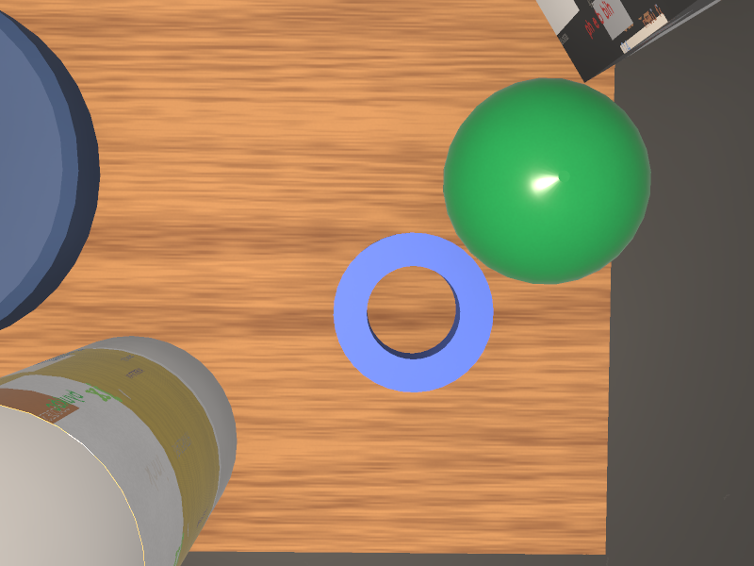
Prompt: how far away is the ball located at (547, 181) from the camera in this shot
Response: approx. 0.306 m

Prompt: I'd like the distance from the camera to the surface at (71, 66).
Response: approx. 0.370 m

Prompt: what is distance of the surface at (620, 70) to the camera
Response: approx. 0.371 m

Prompt: Is it the case that the surface at (60, 393) lies farther from the camera than the surface at (431, 504)? True or false?
Response: false

Prompt: which is deeper the surface at (86, 170) or the surface at (102, 519)
Response: the surface at (86, 170)

Prompt: Give me the range from the camera to the surface at (661, 482).
Response: approx. 0.377 m

